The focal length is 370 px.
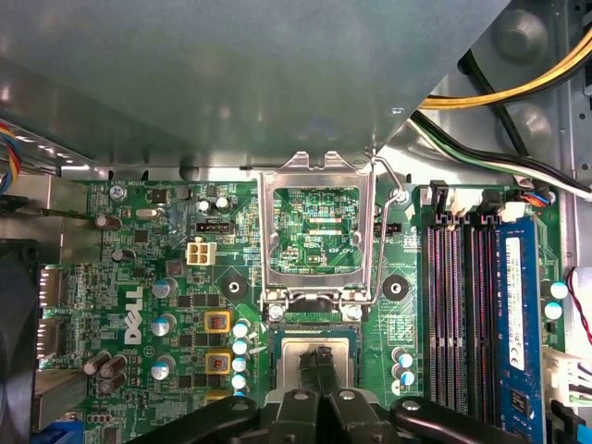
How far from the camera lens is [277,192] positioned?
6.86 inches

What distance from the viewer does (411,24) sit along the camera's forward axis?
67 mm

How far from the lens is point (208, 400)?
16.2 centimetres

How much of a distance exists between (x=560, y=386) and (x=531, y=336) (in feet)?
0.10

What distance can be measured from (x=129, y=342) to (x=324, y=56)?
15.2 cm

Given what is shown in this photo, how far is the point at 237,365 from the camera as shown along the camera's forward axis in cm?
16.0

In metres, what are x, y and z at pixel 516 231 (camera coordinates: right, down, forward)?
(0.093, 0.002, 0.153)

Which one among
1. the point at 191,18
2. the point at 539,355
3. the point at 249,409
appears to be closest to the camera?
the point at 191,18

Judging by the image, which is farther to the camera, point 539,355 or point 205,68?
point 539,355

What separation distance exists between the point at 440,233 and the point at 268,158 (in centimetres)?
8.6

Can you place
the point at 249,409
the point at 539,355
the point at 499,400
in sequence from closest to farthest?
the point at 249,409 → the point at 539,355 → the point at 499,400

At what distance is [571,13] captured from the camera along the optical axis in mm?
191

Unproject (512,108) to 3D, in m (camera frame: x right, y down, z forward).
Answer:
(0.114, -0.062, 0.191)

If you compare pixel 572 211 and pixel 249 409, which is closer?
pixel 249 409

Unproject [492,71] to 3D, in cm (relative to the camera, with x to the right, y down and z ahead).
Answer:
(10.4, -8.2, 19.2)

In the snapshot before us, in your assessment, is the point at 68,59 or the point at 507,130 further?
the point at 507,130

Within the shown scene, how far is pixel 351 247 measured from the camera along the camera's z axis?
0.569 feet

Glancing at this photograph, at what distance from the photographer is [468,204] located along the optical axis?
15.8 cm

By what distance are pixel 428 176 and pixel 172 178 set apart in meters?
0.13

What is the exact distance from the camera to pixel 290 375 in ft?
0.54

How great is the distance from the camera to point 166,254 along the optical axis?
171 millimetres

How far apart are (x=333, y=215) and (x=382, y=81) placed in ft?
0.29
